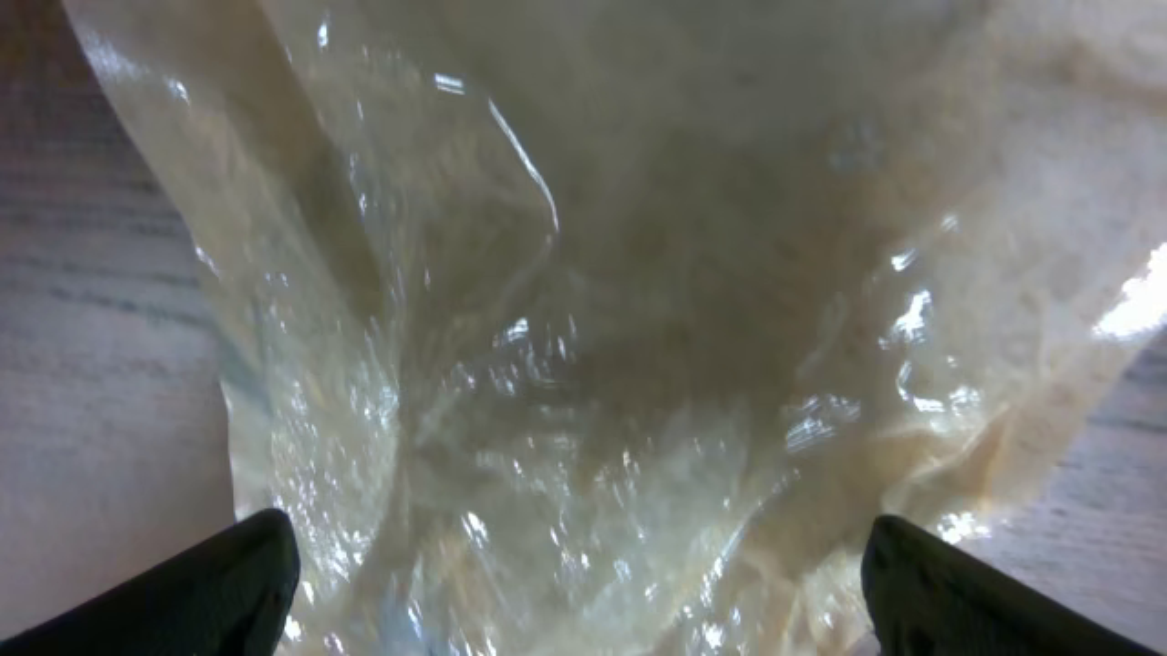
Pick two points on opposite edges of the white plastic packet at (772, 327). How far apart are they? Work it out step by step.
Physical size ≈ 17.5 cm
Edges: (221, 327), (1155, 327)
Size in pixels = 1155 − 221 = 934 px
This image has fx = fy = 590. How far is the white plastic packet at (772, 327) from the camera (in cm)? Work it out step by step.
Depth = focal length × physical size ÷ size in pixels = 590 × 17.5 ÷ 934 = 11.1 cm
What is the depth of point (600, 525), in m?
0.13
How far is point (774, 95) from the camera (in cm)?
9.1
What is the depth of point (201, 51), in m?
0.10
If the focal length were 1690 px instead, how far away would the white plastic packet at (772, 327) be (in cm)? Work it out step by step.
Depth = focal length × physical size ÷ size in pixels = 1690 × 17.5 ÷ 934 = 31.7 cm
